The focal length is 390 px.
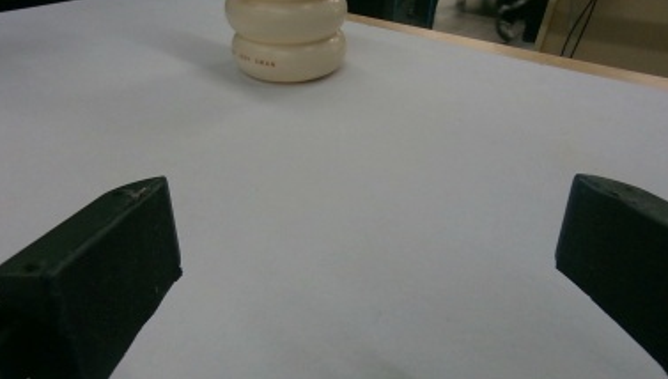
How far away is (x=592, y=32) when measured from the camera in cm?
126.7

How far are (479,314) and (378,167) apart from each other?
10.9cm

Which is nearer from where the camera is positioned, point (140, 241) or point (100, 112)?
point (140, 241)

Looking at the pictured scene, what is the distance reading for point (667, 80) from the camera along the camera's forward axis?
390mm

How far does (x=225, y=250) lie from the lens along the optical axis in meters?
0.182

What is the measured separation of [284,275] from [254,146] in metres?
0.112

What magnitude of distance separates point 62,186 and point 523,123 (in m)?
0.302

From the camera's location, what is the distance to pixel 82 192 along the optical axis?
0.216 meters

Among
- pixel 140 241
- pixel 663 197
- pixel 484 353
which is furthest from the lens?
pixel 663 197

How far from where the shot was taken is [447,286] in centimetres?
16.5

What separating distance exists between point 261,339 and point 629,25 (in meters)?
1.537

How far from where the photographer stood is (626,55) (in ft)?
4.066

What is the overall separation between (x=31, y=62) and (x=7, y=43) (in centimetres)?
7.8

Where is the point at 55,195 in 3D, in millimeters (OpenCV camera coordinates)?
(-154, 4, 215)

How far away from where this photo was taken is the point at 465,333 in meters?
0.147

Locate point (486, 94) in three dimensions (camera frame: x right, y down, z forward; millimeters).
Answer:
(126, -78, 317)

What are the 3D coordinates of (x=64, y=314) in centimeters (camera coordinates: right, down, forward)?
(-3.8, 1.8, 5.5)

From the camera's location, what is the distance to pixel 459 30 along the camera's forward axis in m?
2.834

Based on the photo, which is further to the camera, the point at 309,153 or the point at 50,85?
the point at 50,85

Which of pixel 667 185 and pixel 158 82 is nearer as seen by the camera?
pixel 667 185

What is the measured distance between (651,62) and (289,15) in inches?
55.80

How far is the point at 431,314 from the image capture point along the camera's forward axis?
0.505ft

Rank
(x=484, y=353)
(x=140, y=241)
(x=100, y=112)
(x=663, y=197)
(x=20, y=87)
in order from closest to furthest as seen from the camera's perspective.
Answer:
(x=140, y=241)
(x=484, y=353)
(x=663, y=197)
(x=100, y=112)
(x=20, y=87)
